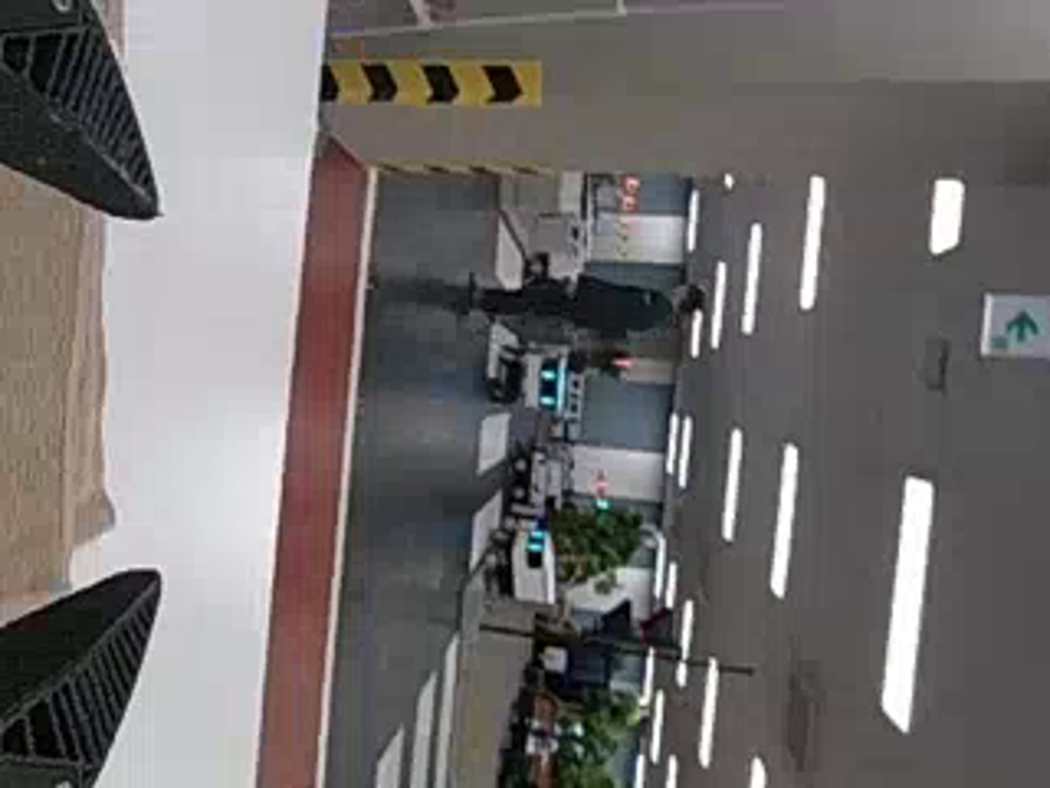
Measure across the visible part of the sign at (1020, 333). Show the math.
Real span ≈ 21.6 cm
Endpoints: (1020, 297), (1020, 356)
Span in the image = 356 − 297 = 59 px
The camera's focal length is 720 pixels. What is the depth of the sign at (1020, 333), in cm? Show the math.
Distance = focal length × real span ÷ span in the image = 720 × 21.6 ÷ 59 = 263.6 cm
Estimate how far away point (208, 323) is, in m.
0.452
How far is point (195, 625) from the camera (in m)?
0.476
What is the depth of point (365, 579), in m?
3.643
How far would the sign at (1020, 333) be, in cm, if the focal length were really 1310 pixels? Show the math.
Distance = focal length × real span ÷ span in the image = 1310 × 21.6 ÷ 59 = 479.6 cm
